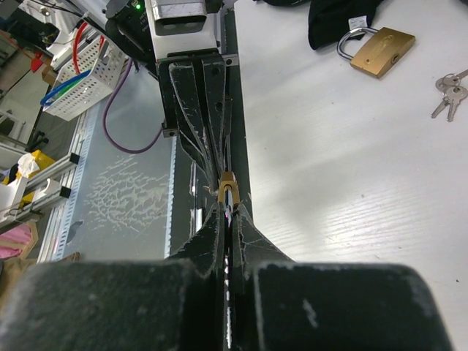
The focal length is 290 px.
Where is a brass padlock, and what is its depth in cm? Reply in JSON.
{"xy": [387, 45], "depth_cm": 38.0}
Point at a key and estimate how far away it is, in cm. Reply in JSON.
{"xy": [455, 94], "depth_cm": 32.1}
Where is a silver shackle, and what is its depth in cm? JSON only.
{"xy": [363, 29], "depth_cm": 42.2}
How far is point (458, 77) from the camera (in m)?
0.328
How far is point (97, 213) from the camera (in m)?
0.647
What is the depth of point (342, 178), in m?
0.361
